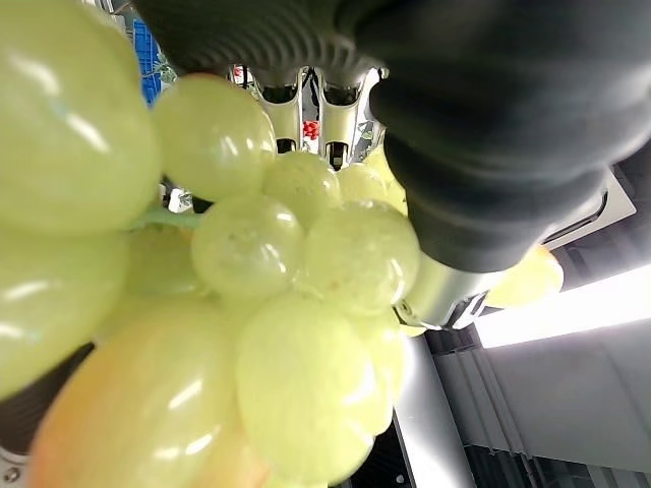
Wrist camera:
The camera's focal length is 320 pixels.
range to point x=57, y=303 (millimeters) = 59
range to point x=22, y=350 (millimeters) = 56
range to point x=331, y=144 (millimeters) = 153
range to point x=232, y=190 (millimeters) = 80
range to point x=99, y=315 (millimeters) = 67
